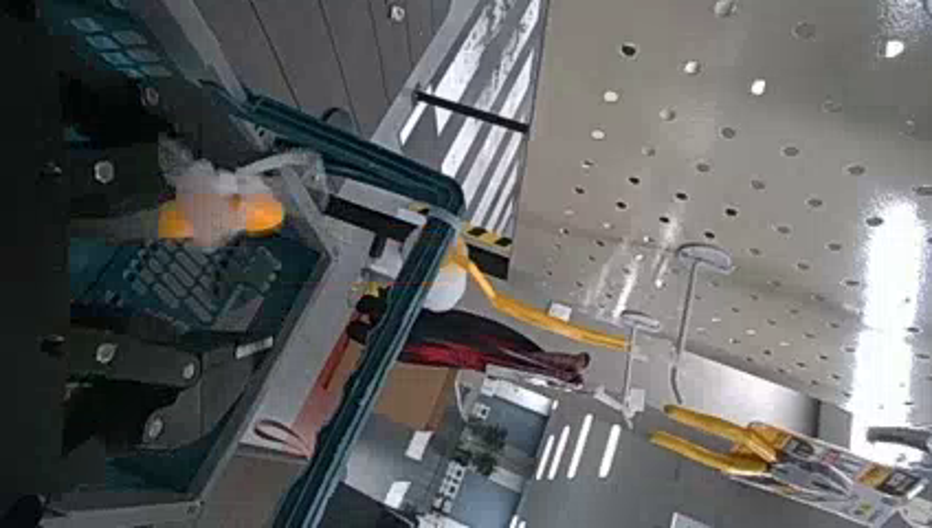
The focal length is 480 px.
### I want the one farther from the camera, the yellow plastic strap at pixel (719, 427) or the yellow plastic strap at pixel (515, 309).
the yellow plastic strap at pixel (719, 427)

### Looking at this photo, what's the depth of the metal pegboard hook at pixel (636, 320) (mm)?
461 millimeters

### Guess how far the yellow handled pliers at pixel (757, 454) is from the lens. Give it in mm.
417 millimeters

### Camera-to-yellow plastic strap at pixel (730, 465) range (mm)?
420 millimeters

